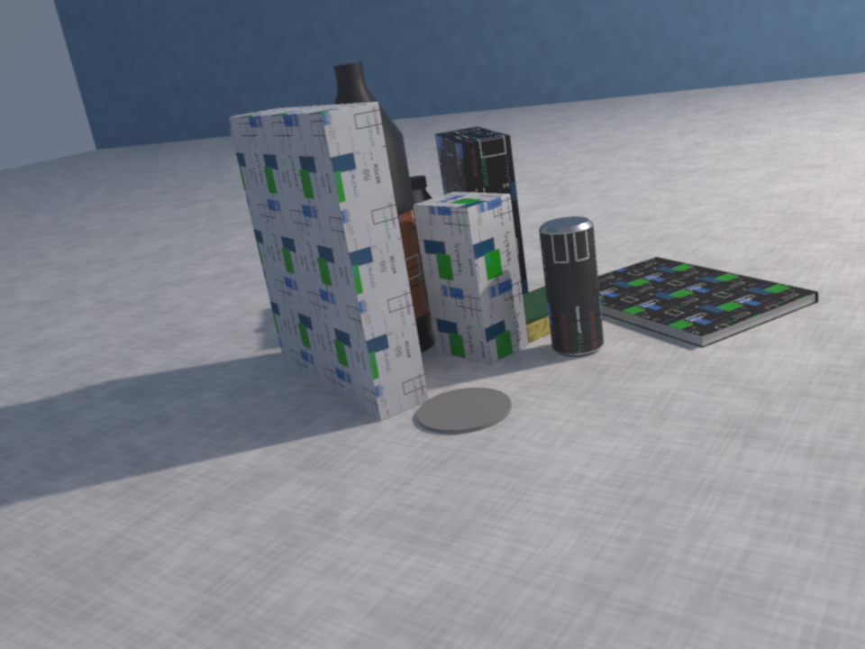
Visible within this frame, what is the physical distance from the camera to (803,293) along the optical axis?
2.776ft

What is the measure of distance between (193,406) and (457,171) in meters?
0.41

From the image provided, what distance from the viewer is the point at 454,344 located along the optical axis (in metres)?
0.86

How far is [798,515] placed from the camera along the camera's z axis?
514 mm

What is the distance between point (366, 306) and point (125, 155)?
420.1cm

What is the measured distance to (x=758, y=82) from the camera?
2969mm

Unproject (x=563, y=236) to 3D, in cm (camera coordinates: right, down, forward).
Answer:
(12.5, -8.4, 76.7)

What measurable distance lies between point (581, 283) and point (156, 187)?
2335 mm

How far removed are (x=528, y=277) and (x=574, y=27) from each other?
2.51 m

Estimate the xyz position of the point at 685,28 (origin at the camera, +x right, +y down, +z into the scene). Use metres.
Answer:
(0.957, -1.121, 3.044)

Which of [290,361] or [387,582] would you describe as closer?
[387,582]

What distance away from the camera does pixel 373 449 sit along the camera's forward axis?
69.0 cm

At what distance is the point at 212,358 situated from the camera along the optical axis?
0.98 m

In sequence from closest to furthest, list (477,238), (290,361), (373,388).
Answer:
(373,388), (477,238), (290,361)

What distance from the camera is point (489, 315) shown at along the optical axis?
0.81 m

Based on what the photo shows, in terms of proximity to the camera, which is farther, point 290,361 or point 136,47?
point 136,47

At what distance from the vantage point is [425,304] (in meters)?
0.89
